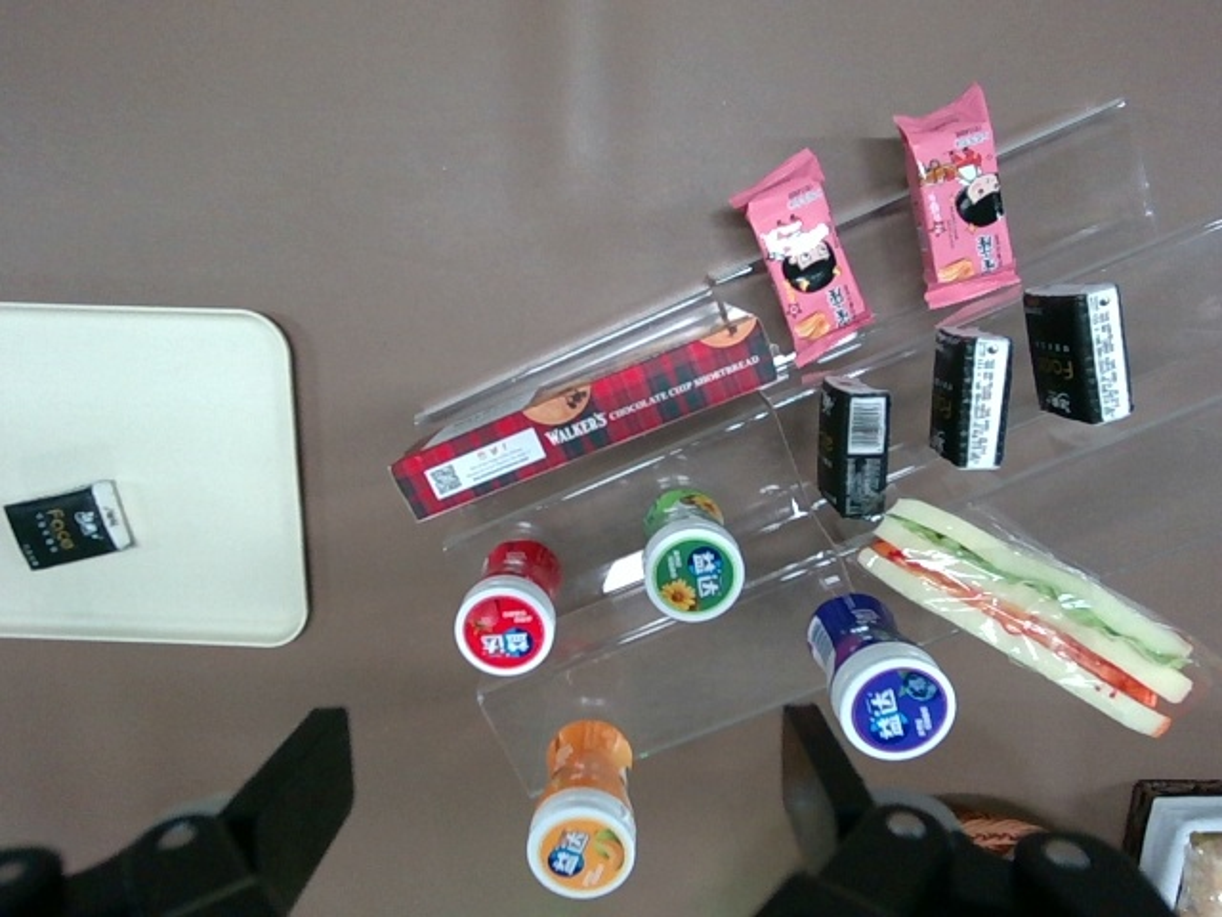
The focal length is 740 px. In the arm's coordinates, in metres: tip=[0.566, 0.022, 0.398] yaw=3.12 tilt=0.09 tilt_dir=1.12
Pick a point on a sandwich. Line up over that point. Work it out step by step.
Sandwich: pixel (1024, 602)
Where the gripper would land: (624, 443)
Offset right in the image ≈ 0.195 m
Offset up in the image ≈ -0.062 m
Image right, in the arm's axes = (cos(yaw), sin(yaw)) = (cos(3.12), sin(3.12)) = (-1.000, 0.022)
Image up, in the arm's axes = (-sin(yaw), cos(yaw)) = (-0.022, -1.000)
Move = offset right × image right + offset up × image up = 0.195 × (-1.000, 0.022) + (-0.062) × (-0.022, -1.000) = (-0.194, 0.066) m
Goal = tip + move = (0.566, 0.022) + (-0.194, 0.066) = (0.372, 0.088) m
Length of the move = √((-0.194)² + 0.066²) = 0.205 m
Already lined up (within 0.02 m)? 0.205 ≥ 0.02, so no
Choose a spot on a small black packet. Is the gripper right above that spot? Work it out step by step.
Small black packet: pixel (854, 411)
Where the gripper would land: (624, 443)
Offset right in the image ≈ 0.128 m
Offset up in the image ≈ 0.022 m
Image right, in the arm's axes = (cos(yaw), sin(yaw)) = (cos(3.12), sin(3.12)) = (-1.000, 0.022)
Image up, in the arm's axes = (-sin(yaw), cos(yaw)) = (-0.022, -1.000)
Move = offset right × image right + offset up × image up = 0.128 × (-1.000, 0.022) + 0.022 × (-0.022, -1.000) = (-0.128, -0.019) m
Goal = tip + move = (0.566, 0.022) + (-0.128, -0.019) = (0.438, 0.003) m
Length of the move = √((-0.128)² + (-0.019)²) = 0.129 m
Lined up (within 0.02 m)? 0.129 ≥ 0.02, so no
